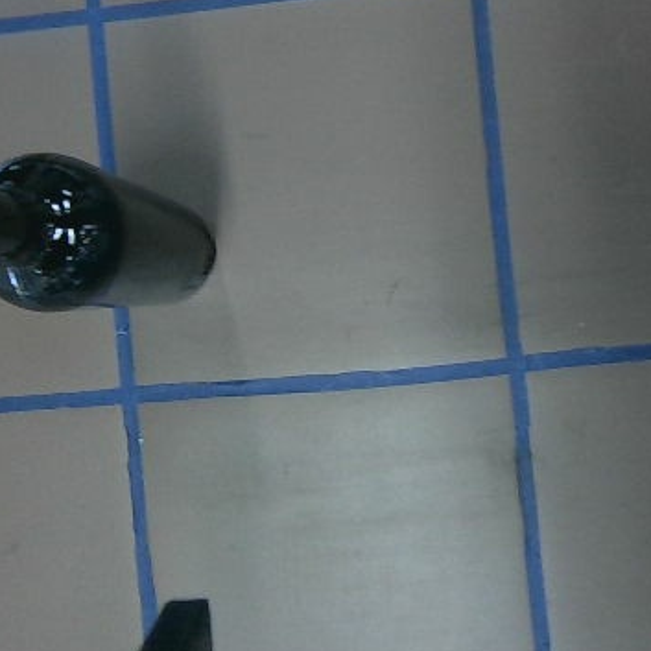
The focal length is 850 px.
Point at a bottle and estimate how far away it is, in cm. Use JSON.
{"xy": [59, 235], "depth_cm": 35.6}
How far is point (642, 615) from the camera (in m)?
0.509
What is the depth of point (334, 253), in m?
0.521
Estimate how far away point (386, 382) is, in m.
0.519
